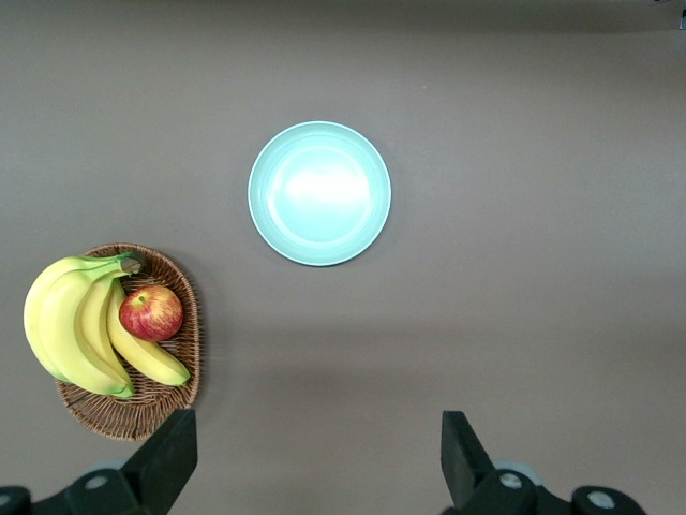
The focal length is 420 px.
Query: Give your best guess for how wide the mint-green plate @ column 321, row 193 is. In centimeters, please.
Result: Approximately 19.9 cm.
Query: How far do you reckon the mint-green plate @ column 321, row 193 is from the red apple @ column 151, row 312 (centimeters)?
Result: That's roughly 27.4 cm.
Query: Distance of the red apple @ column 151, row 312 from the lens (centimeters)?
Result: The camera is 53.2 cm from the red apple @ column 151, row 312.
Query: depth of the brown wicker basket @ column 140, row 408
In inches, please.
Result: That's 23.7 in.
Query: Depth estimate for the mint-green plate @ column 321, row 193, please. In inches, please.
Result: The depth is 23.1 in.
